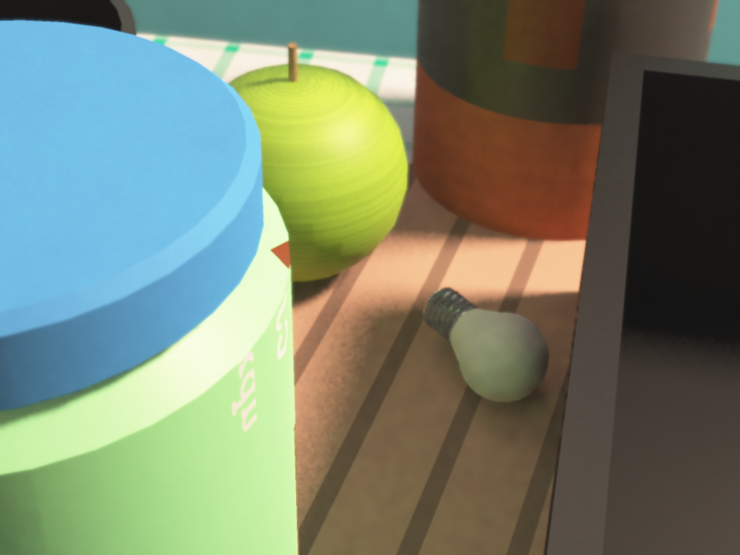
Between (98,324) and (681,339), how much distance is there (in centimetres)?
22.1

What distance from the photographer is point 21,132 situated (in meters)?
0.18

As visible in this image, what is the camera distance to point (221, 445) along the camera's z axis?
0.571ft

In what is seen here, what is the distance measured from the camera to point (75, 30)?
0.669 feet

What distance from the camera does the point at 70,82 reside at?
190 mm

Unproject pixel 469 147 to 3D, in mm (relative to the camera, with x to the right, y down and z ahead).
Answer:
(29, -38, 374)

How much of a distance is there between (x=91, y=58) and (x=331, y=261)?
152 mm

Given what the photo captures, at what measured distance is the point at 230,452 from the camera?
0.18 metres

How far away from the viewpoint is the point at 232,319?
6.78 inches

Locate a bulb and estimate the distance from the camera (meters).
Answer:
(489, 346), 0.311 meters

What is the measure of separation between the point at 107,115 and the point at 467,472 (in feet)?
0.50

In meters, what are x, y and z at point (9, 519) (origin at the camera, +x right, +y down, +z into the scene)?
(-0.045, 0.030, 0.158)

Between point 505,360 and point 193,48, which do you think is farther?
point 193,48

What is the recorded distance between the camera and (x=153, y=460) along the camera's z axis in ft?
0.54

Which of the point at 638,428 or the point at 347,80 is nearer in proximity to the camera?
the point at 638,428

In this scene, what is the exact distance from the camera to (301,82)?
13.30 inches

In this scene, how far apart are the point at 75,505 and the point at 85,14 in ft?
0.57

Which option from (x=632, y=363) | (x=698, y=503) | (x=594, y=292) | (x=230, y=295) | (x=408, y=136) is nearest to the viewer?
(x=230, y=295)
